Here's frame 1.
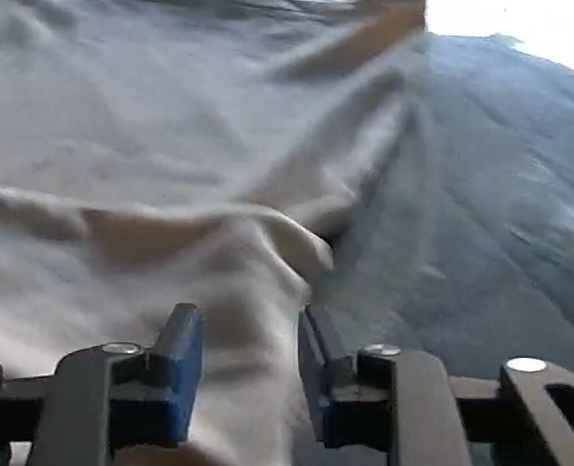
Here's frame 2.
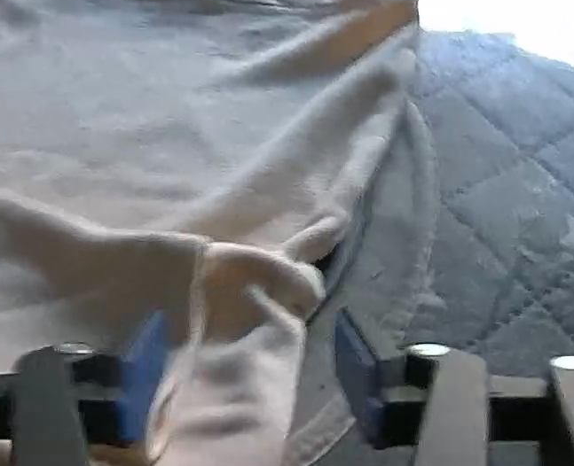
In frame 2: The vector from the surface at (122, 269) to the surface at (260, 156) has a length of 8.3 centimetres.
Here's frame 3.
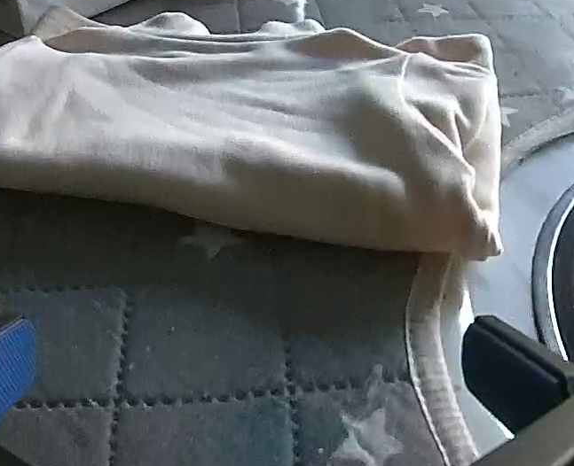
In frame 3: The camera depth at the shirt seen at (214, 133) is 27.7 centimetres.
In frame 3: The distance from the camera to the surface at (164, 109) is 29.8 centimetres.
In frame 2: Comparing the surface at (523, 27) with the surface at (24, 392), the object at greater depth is the surface at (523, 27).
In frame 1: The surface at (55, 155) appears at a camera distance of 29.6 centimetres.
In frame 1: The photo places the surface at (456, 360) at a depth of 21.9 centimetres.
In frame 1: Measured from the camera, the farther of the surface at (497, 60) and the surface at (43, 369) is the surface at (497, 60).
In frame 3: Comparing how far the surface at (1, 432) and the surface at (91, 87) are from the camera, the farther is the surface at (91, 87).
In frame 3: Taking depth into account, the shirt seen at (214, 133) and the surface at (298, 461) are 14.6 centimetres apart.
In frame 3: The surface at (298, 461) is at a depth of 18.6 centimetres.
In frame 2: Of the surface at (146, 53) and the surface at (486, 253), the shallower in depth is the surface at (486, 253).
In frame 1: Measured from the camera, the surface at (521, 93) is 32.5 centimetres away.
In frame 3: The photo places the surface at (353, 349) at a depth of 21.8 centimetres.
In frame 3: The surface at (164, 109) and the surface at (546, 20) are 28.6 centimetres apart.
